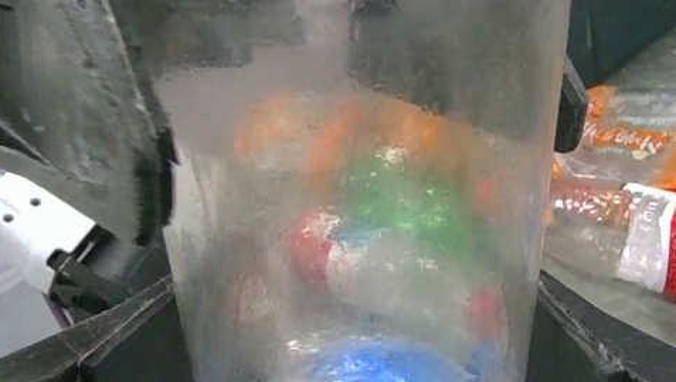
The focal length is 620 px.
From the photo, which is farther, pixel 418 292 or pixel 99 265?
pixel 99 265

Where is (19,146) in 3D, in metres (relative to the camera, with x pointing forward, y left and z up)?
(0.095, 0.047, 0.007)

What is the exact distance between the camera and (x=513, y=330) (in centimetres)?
10.5

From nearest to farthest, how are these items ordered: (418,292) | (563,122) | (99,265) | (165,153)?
1. (165,153)
2. (418,292)
3. (563,122)
4. (99,265)

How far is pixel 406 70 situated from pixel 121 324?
6.4 cm

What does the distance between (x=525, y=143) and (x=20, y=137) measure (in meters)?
0.076

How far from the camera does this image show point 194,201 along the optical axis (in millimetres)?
91

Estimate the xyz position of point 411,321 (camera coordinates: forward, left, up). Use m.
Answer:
(0.093, -0.011, -0.020)

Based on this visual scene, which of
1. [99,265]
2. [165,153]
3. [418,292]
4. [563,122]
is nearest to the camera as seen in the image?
[165,153]

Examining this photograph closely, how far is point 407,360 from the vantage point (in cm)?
9.5

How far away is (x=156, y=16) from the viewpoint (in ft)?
0.267

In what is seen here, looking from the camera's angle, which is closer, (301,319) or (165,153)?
(165,153)

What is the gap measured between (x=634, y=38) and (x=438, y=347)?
568 mm

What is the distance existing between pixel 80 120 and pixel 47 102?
0.034ft

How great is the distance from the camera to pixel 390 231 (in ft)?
0.284

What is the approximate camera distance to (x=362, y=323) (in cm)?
9.2

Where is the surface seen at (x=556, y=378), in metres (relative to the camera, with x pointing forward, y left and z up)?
(0.104, -0.038, -0.033)

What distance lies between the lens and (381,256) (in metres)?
0.088

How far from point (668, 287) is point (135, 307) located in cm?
35.5

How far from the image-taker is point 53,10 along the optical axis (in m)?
0.077

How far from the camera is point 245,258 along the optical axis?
0.297ft

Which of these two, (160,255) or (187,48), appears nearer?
(187,48)

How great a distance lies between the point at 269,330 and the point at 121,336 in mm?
24
